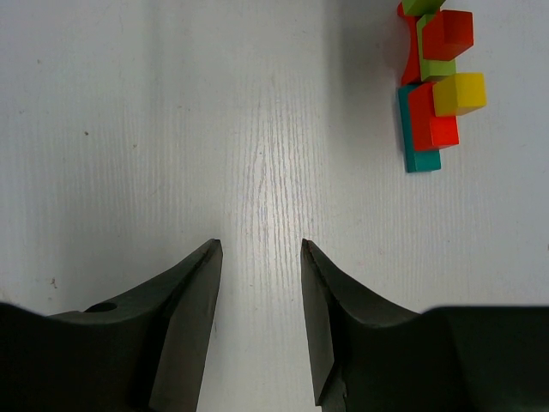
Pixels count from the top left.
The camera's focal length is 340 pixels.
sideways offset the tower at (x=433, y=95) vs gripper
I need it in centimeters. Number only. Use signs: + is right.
13
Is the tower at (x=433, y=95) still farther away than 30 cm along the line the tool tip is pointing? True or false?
false
